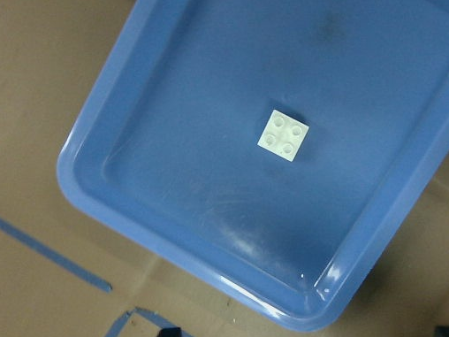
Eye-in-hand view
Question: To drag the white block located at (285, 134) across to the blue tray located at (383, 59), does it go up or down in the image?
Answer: up

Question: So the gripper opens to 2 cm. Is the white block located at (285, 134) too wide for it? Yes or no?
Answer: yes

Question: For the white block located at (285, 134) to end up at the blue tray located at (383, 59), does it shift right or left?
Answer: right

